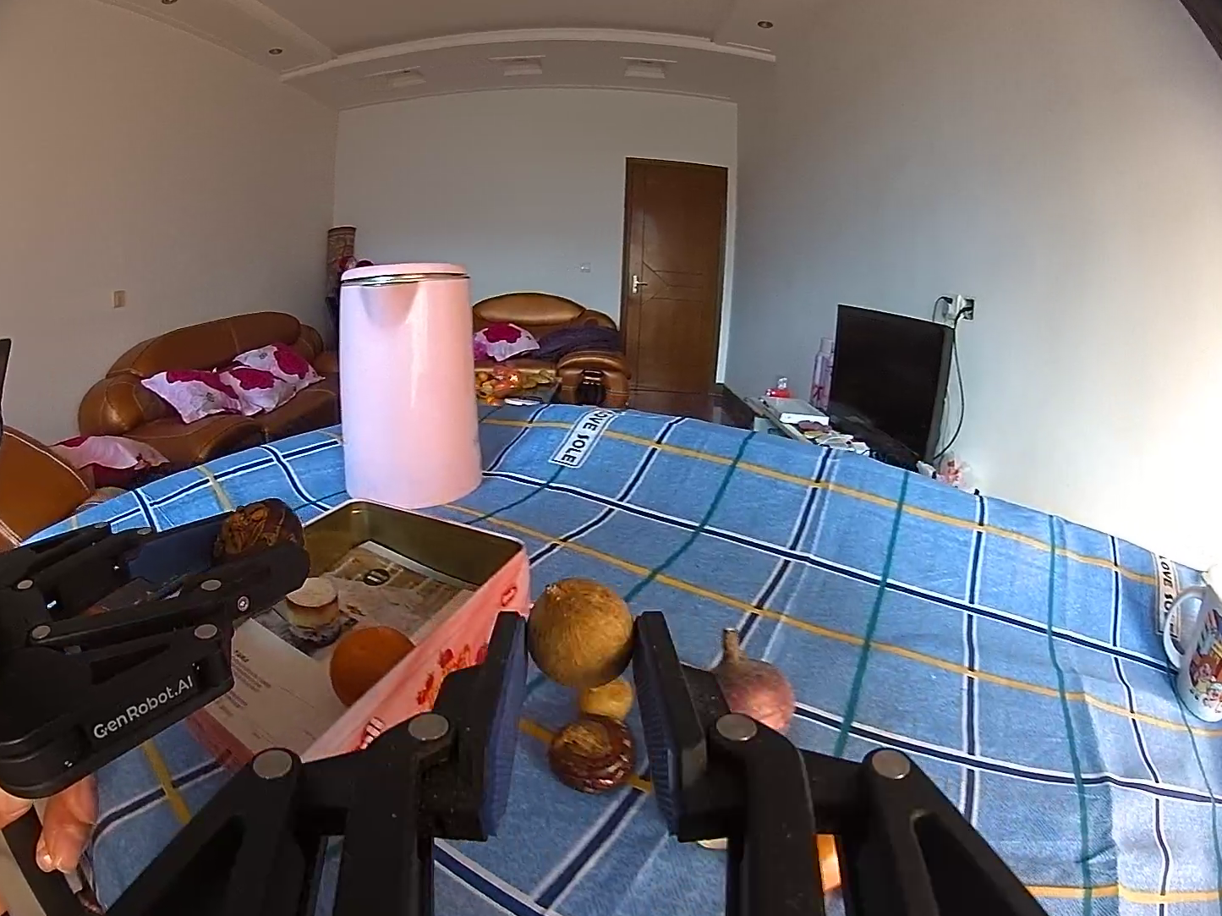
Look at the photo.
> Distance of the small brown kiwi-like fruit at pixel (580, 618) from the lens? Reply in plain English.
It's roughly 10.8 cm from the lens.
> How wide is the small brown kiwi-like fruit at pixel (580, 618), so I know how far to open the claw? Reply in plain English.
The small brown kiwi-like fruit at pixel (580, 618): about 2.2 cm.
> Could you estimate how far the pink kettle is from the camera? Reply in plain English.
41.6 cm from the camera.
